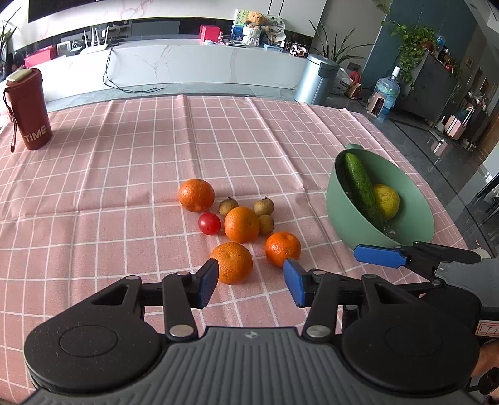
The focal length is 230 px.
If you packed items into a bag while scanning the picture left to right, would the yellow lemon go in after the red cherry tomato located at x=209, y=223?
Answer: yes
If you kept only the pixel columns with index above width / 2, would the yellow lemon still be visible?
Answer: yes
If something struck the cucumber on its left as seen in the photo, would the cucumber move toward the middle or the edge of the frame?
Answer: the edge
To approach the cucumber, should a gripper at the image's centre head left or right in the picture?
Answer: right
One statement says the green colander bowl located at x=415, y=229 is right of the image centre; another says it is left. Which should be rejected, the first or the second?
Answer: the second
